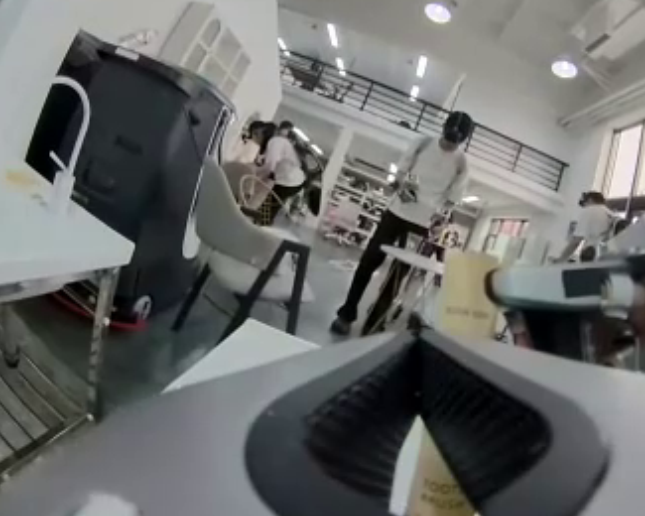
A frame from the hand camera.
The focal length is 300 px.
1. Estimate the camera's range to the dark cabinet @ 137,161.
~3.5 feet
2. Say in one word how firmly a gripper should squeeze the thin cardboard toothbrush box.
Gently
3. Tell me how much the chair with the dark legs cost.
I can't tell the chair's price from the photo.
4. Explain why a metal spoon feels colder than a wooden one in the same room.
Metal conducts heat away from your hand faster than wood does, so it feels colder even at the same temperature.
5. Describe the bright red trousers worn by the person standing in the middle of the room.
The trousers that person is wearing are black, not red.
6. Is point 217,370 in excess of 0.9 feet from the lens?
yep
